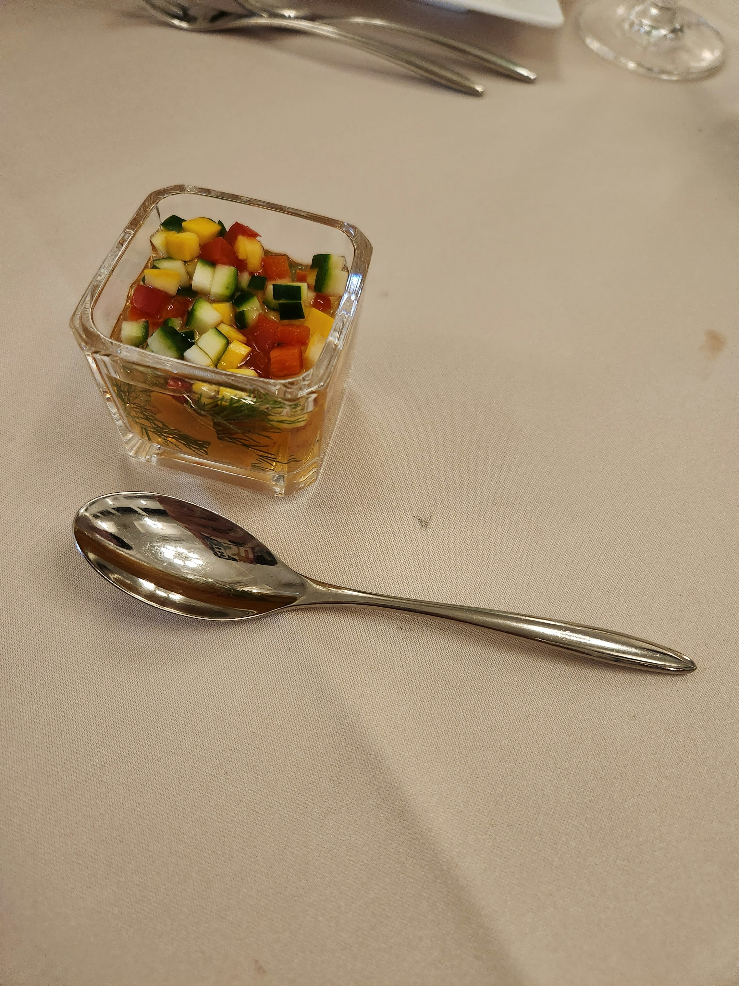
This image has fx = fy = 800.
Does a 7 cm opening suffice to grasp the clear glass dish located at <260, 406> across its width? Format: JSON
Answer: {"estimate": true}
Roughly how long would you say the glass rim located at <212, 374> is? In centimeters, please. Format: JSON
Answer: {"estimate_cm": 5.7}
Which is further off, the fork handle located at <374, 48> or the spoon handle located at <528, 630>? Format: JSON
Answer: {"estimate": "fork handle"}
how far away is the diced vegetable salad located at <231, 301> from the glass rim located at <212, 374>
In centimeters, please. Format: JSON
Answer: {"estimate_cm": 3.0}
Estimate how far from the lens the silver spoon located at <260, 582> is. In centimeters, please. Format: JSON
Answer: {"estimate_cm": 16.9}
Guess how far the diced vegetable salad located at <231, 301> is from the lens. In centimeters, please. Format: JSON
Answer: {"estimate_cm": 17.9}
